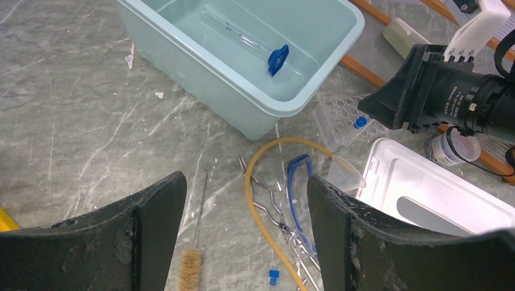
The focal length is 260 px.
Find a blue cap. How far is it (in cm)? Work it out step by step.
Position in the image: (278, 59)
Edge pixels: (269, 73), (283, 45)
Span in pixels = sqrt((283 - 269)^2 + (73 - 45)^2) = 31 px
Physical span ≈ 5.0 cm
Distance from the camera = focal length * physical span / span in pixels = 260 * 5.0 / 31 = 41.9 cm
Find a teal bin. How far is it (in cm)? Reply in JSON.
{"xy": [200, 57], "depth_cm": 27.0}
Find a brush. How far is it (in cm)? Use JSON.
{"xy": [190, 270], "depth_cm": 30.7}
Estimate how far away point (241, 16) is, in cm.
45.4
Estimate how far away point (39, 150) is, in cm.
33.7
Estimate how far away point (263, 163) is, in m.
0.396
